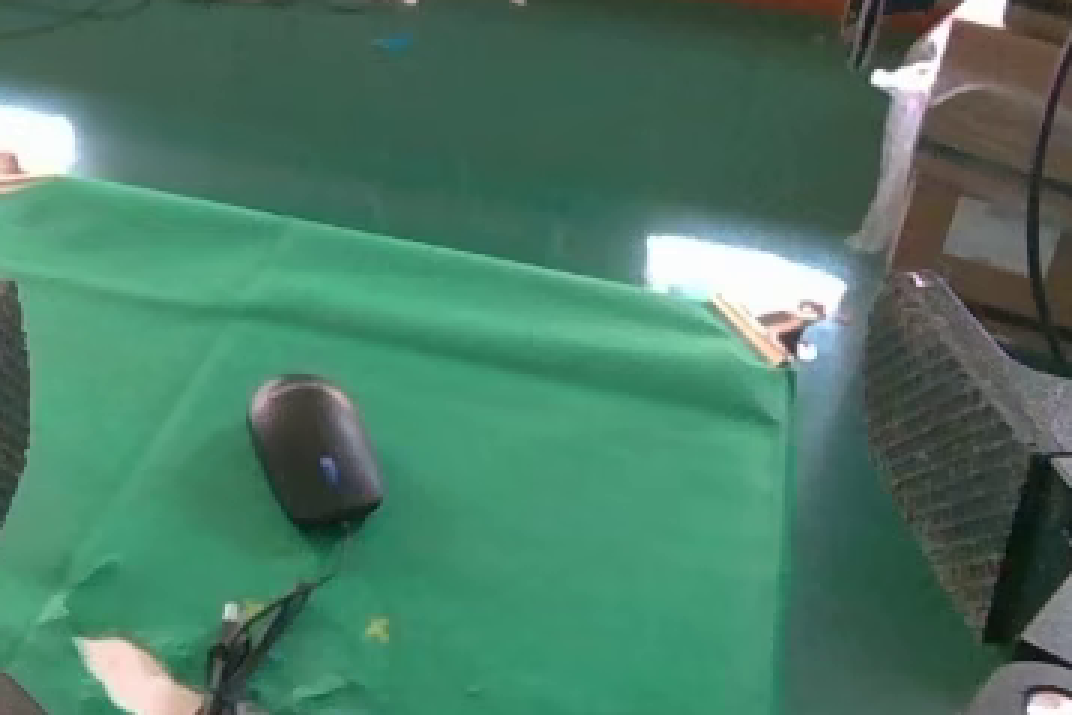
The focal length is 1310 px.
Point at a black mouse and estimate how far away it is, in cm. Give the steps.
Pixel: (306, 432)
Endpoints: (263, 471), (363, 429)
Apparent size = √((363 - 263)² + (471 - 429)²) = 108 px
Physical size ≈ 5.9 cm
Distance = focal length · physical size / apparent size = 1310 · 5.9 / 108 = 71.6 cm
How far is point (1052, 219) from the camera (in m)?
1.964
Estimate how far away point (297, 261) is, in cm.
91.1
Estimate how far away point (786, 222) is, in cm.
252.9
